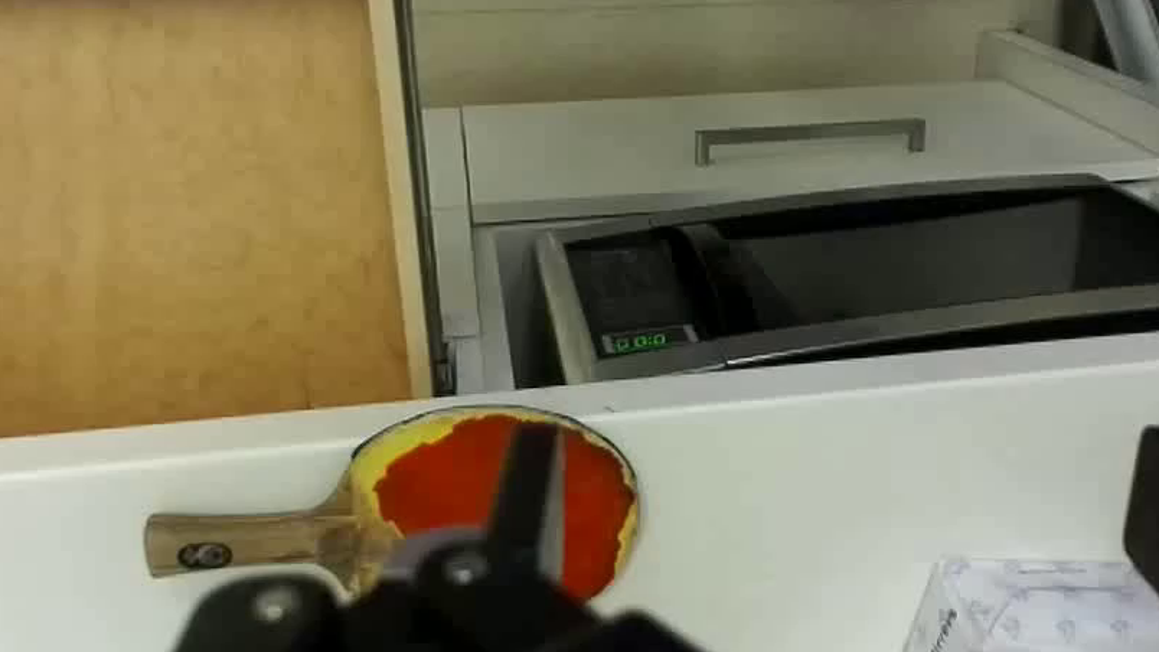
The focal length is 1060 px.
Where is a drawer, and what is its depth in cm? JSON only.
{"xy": [646, 153], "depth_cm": 107.8}
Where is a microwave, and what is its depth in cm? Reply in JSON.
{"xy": [897, 269], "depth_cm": 83.6}
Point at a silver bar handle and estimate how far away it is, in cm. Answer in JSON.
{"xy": [858, 129], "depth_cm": 109.3}
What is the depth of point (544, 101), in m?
1.35
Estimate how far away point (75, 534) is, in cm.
54.7
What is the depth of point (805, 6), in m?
1.36
